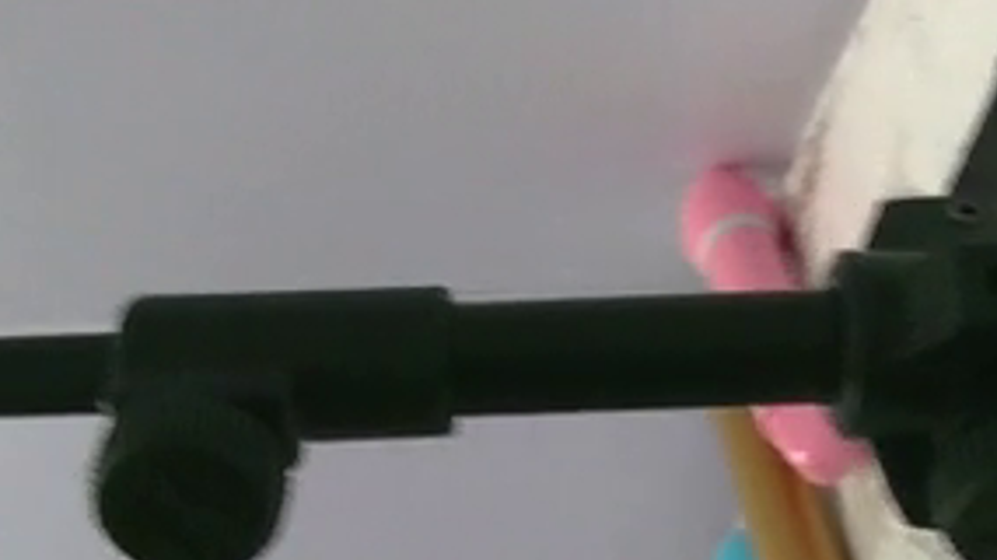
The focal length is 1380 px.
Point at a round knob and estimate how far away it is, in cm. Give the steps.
Pixel: (194, 474)
Edges: (100, 455), (282, 516)
Span in the image = √((282 − 100)² + (516 − 455)²) = 192 px
True span ≈ 2.1 cm
Depth = focal length × true span ÷ span in the image = 1380 × 2.1 ÷ 192 = 15.1 cm
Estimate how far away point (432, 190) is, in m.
0.677
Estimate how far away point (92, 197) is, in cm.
67.1
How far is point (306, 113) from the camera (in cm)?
56.7
